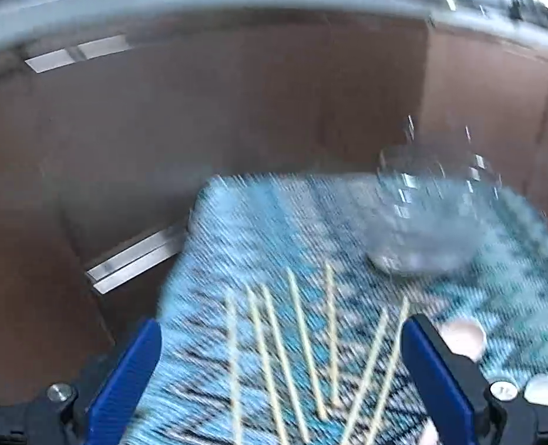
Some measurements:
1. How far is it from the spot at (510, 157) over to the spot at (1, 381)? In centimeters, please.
143.7 cm
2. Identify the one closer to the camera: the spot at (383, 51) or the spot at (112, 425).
the spot at (112, 425)
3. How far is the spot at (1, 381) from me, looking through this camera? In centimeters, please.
40.5 cm
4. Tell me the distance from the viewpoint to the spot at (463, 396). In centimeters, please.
7.8 cm
